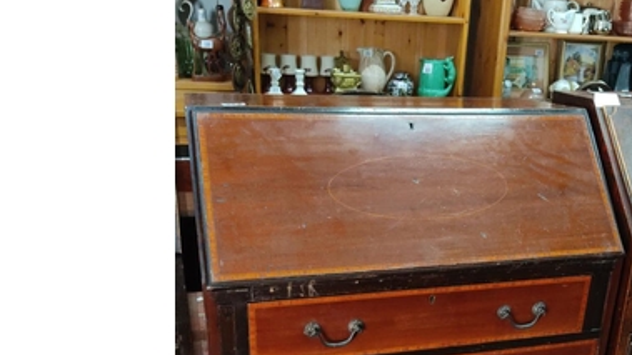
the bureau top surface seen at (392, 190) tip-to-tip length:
79 centimeters.
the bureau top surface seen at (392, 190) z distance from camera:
172 centimeters.
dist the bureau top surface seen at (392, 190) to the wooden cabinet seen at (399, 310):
23 centimeters.
